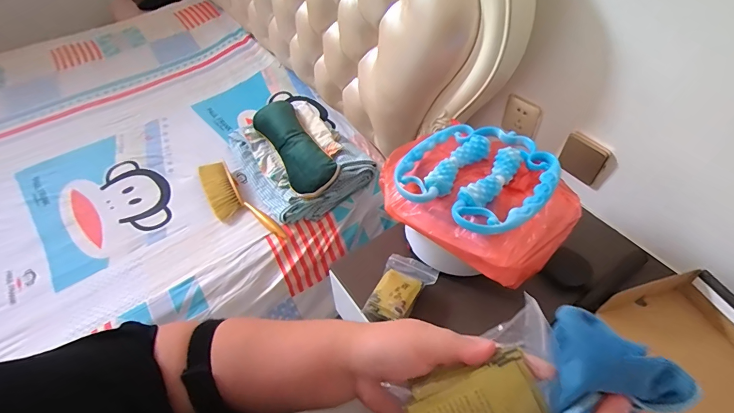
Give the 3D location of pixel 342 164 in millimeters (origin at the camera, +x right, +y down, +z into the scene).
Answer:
(-73, -122, 1107)

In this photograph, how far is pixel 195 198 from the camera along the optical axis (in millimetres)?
1125

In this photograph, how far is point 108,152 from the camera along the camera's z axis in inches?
51.34

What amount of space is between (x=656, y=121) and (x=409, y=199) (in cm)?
53.5

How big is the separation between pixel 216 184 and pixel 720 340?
45.78 inches

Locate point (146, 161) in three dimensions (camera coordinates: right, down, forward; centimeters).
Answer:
(-73.9, -15.0, 127.4)

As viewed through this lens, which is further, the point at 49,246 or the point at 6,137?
the point at 6,137

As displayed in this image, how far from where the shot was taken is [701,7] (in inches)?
26.68

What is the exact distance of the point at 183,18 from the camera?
193.6cm

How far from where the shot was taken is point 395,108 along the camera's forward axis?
1026mm

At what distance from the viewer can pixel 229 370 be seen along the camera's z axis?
0.30 m

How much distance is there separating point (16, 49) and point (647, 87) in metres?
2.23

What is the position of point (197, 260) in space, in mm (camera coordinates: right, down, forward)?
(-452, 144, 1013)

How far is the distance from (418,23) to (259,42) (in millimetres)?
1018

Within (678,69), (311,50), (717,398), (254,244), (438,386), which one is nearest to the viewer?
(438,386)

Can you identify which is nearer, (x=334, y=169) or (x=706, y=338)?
(x=706, y=338)

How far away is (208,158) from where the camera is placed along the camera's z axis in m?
1.35

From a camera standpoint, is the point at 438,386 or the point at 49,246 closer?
the point at 438,386

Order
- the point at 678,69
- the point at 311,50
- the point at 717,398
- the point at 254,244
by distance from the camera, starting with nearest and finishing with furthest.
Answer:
the point at 717,398 → the point at 678,69 → the point at 254,244 → the point at 311,50

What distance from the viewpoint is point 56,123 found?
1371mm

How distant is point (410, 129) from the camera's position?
3.316 ft

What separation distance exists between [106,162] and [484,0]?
4.119 ft

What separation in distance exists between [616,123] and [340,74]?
0.73 metres
